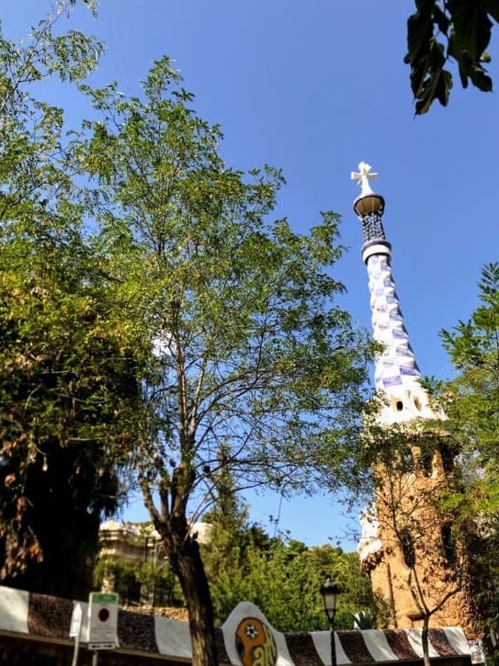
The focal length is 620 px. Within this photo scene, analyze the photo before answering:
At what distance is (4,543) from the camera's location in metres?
11.5

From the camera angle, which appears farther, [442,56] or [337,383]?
[337,383]

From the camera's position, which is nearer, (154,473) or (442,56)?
(442,56)

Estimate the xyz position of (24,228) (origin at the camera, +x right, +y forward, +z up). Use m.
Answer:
(-3.26, 9.03, 1.52)

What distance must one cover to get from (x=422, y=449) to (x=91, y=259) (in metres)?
8.32

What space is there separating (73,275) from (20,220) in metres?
1.11

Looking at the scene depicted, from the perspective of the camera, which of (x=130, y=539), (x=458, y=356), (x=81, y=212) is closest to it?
(x=458, y=356)

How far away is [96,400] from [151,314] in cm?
160

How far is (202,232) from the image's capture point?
9878 mm

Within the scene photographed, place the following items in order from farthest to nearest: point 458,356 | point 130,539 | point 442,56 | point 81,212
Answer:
point 130,539, point 81,212, point 458,356, point 442,56

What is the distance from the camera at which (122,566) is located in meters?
28.5

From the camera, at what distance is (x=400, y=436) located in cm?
1177

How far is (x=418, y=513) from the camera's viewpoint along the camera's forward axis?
671 inches

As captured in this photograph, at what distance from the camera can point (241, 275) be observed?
32.0 feet

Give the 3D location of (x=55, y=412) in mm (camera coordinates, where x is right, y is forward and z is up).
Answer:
(-2603, 8438, -1059)

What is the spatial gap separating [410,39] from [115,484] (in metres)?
11.5

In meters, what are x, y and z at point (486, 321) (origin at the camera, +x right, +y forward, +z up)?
(3.14, 8.11, 0.15)

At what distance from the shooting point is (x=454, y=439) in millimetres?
13682

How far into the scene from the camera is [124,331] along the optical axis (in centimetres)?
835

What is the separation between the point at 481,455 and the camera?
40.9 feet

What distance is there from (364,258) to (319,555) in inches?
624

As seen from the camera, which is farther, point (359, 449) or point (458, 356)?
point (359, 449)

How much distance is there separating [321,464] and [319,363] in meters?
1.58
